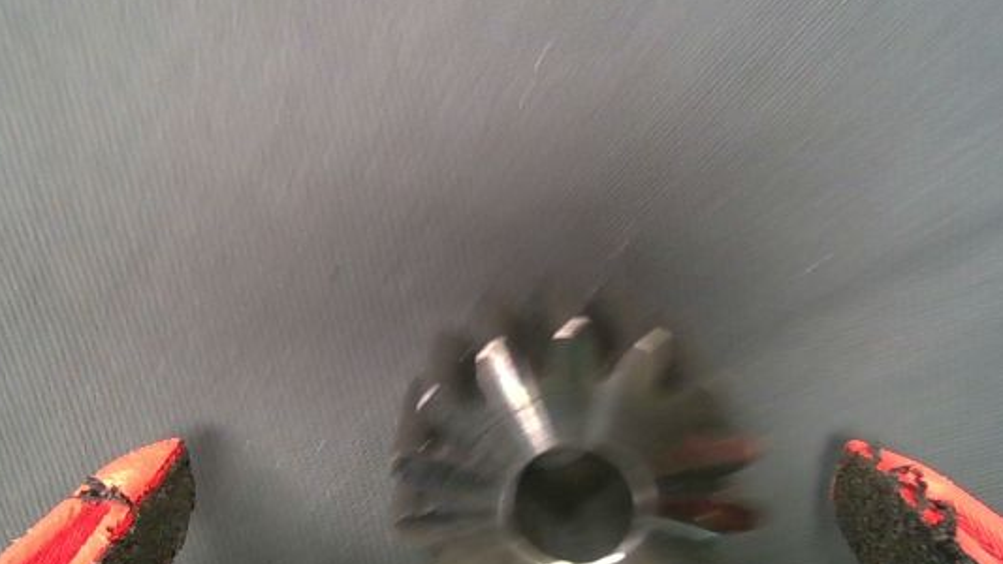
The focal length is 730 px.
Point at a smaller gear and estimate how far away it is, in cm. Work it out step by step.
Location: (574, 405)
Opposite edges: (392, 506), (744, 469)
Size in the image = √((744 − 392)² + (506 − 469)²) = 354 px
Actual size ≈ 3.9 cm
Distance = focal length × actual size / size in the image = 730 × 3.9 / 354 = 8.0 cm
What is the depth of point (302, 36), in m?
0.09
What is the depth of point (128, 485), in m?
0.08
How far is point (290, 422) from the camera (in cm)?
10.4
